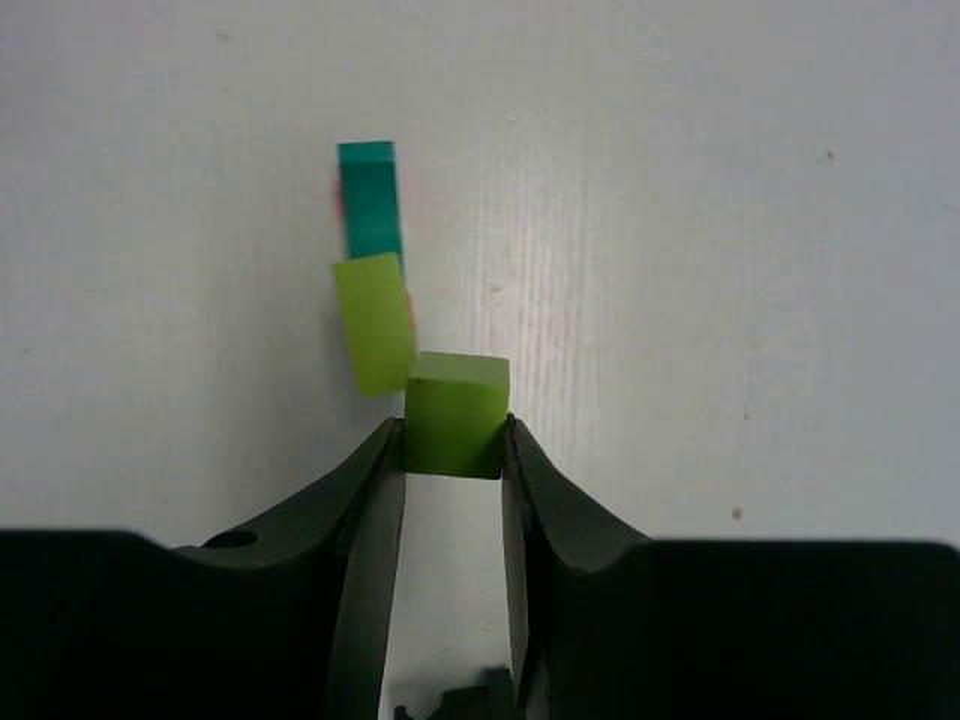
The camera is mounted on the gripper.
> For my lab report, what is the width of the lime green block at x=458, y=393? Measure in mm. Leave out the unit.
24
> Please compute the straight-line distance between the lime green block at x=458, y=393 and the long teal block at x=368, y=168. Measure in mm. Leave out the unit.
159
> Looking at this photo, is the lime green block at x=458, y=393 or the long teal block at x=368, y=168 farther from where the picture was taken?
long teal block
